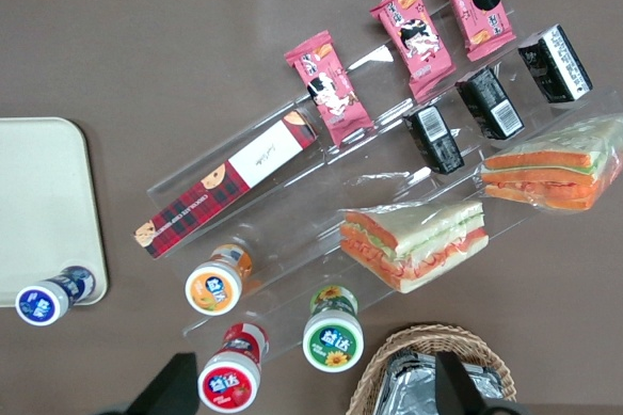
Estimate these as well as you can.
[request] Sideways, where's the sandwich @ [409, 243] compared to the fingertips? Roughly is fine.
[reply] Right by 6 centimetres.
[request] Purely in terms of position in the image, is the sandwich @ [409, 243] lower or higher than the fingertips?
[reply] Higher.
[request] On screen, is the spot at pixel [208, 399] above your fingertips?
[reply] No.
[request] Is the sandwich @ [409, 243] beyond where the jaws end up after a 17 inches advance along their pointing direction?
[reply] No.
